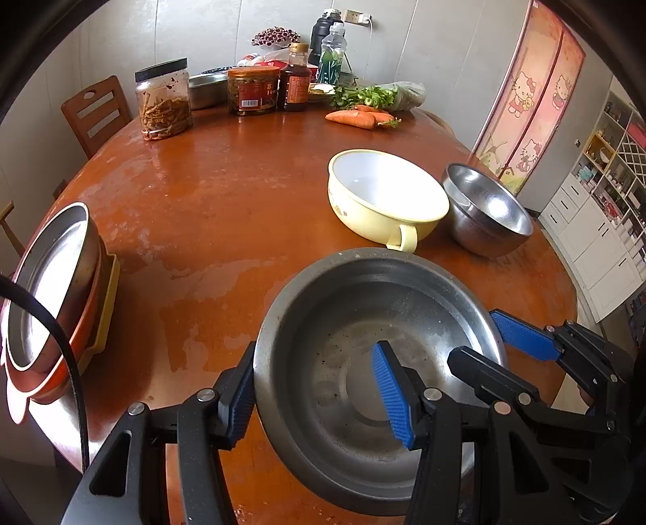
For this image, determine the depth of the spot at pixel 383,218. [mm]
About 172 mm.

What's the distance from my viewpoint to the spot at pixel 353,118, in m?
About 0.376 m.

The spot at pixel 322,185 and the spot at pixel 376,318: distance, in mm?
About 166 mm.

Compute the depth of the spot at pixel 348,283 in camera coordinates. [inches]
About 5.7 in.

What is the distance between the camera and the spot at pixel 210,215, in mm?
About 208 mm.

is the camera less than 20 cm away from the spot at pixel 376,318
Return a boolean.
True

